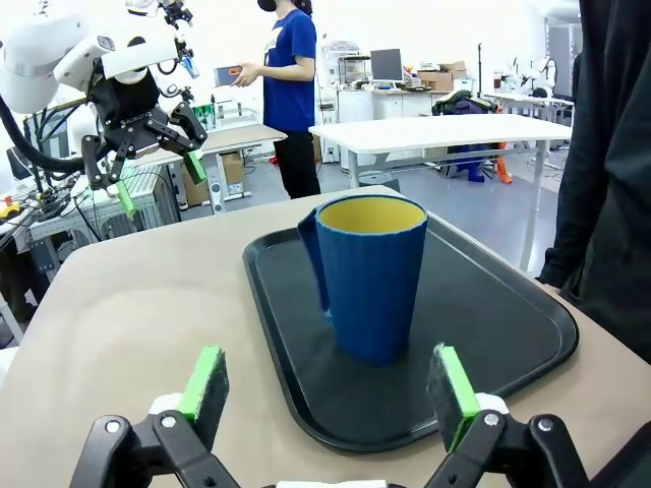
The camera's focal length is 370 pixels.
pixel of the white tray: not in this picture
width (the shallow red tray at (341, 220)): shallow red tray not found
distance camera to the tray at (509, 337): 29.5 centimetres
